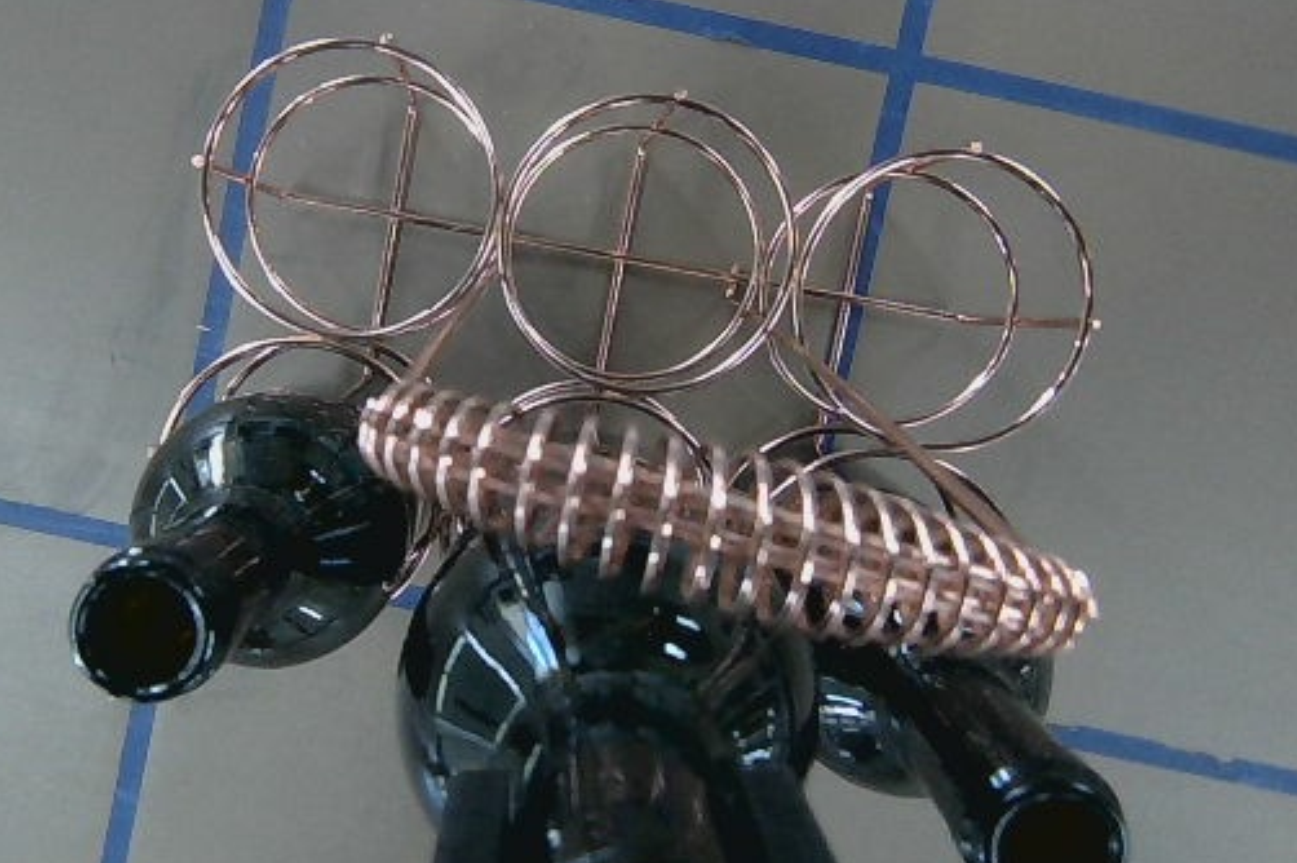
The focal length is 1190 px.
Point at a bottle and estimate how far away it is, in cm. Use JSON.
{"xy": [269, 549], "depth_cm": 25.5}
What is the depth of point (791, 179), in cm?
45.4
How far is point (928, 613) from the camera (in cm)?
14.4
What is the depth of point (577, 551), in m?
0.14
